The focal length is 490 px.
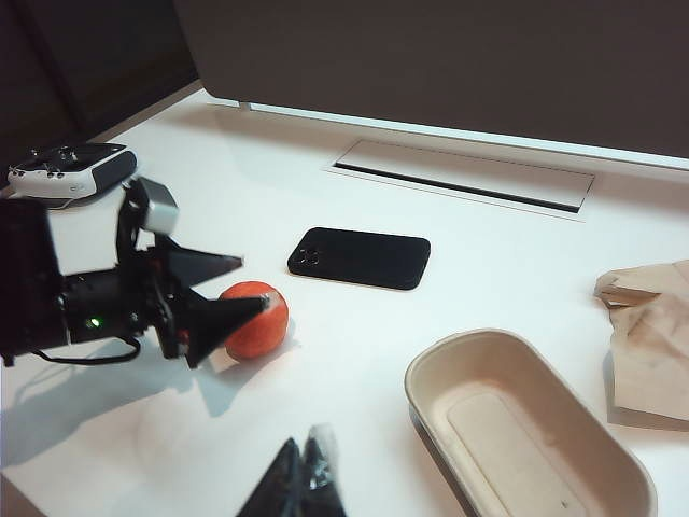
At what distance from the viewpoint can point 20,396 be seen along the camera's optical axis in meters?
0.508

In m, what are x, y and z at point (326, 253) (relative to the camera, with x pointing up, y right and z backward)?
(0.004, -0.029, -0.596)

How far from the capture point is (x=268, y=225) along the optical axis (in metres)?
0.683

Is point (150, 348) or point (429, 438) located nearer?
point (429, 438)

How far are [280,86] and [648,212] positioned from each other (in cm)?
63.4

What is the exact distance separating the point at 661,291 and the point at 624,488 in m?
0.214

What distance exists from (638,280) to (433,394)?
239 millimetres

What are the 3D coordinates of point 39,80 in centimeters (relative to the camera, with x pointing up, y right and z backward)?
(87.6, -154.3, -243.1)

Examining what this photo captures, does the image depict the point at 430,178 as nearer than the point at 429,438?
No

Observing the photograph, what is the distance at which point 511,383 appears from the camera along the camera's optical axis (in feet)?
1.388

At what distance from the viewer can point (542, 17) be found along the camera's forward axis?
1.936ft

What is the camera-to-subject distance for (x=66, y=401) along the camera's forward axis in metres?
0.495

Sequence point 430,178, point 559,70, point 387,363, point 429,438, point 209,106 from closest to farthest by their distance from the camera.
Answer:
1. point 429,438
2. point 387,363
3. point 559,70
4. point 430,178
5. point 209,106

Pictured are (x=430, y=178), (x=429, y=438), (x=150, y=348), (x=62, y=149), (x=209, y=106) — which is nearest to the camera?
(x=429, y=438)

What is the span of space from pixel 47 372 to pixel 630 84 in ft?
2.435

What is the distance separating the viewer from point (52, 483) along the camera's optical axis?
16.81 inches

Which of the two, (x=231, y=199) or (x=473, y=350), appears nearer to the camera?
(x=473, y=350)

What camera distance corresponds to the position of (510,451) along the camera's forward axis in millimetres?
387

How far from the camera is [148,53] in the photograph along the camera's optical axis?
290.1cm

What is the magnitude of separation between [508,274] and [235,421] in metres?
0.322

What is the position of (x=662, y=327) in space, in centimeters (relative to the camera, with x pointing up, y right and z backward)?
(-6.3, 27.6, -43.6)

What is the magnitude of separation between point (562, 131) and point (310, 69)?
1.381 ft

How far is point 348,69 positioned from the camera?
794 millimetres
